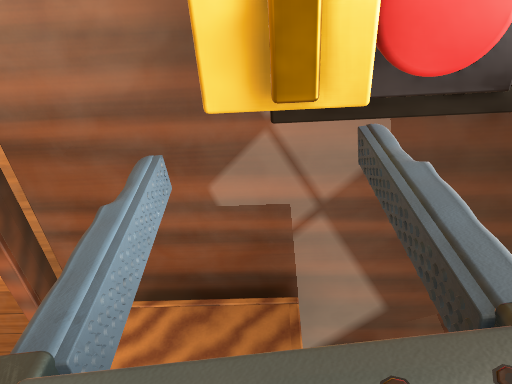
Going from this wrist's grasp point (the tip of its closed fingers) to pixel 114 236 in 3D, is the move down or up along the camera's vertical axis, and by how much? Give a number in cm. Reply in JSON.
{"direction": "down", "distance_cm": 2.7}

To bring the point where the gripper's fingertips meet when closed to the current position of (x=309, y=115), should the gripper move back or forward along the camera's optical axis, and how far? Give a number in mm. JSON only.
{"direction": "forward", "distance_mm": 54}

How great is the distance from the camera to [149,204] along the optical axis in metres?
0.139

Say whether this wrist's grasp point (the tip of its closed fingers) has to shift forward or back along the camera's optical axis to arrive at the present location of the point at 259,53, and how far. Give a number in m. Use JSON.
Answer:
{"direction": "back", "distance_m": 0.037}

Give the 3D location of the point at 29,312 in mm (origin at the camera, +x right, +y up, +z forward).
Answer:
(-238, -127, 417)

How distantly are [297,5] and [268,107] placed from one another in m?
0.037

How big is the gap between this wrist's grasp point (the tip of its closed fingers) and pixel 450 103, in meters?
0.119

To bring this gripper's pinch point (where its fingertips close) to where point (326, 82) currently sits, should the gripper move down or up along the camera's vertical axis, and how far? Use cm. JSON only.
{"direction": "up", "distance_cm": 2.3}

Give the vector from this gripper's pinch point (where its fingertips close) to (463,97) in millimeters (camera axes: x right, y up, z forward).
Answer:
(110, 37, 46)

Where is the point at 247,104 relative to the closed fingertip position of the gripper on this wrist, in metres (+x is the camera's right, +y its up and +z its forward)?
(-0.005, 0.017, -0.026)

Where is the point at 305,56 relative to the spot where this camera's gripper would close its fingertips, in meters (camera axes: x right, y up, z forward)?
(0.013, 0.028, -0.044)

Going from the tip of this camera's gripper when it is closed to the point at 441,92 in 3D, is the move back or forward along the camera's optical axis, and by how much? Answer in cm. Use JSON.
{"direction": "forward", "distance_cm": 3.8}

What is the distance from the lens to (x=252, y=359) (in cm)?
6.1

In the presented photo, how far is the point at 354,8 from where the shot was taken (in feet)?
0.402

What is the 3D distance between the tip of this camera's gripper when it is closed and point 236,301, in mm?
264

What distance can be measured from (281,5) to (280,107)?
36 mm

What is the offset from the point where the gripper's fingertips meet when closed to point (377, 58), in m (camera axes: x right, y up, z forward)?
(0.058, 0.052, 0.029)

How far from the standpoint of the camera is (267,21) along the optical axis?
125 millimetres

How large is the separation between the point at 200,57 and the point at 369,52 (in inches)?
2.20

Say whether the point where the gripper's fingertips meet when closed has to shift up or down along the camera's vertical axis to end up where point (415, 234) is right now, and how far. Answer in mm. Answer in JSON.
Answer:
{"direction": "down", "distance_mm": 25}
